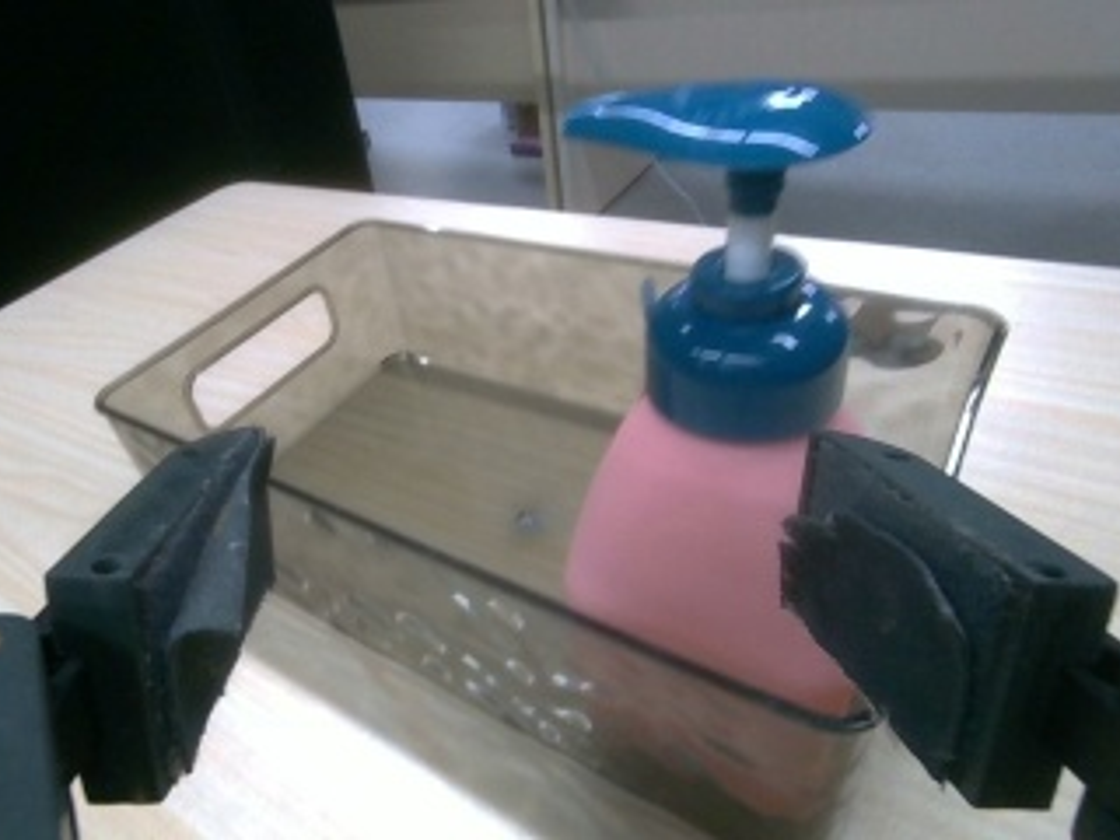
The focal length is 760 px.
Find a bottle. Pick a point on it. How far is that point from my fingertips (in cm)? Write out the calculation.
Where the fingertips would meet: at (521, 464), depth ≈ 11.2 cm
Bottle: at (694, 484), depth ≈ 14.7 cm
Forward = object depth − fingertip depth = 14.7 − 11.2 = 3.5 cm
Right of the fingertips ≈ 3.6 cm
Down from the fingertips ≈ 0.6 cm
Total distance = √(forward² + right² + down²) = √(3.5² + 3.6² + 0.6²) = 5.1 cm
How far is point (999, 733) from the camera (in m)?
0.07
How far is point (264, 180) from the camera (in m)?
1.49
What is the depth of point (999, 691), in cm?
6.6
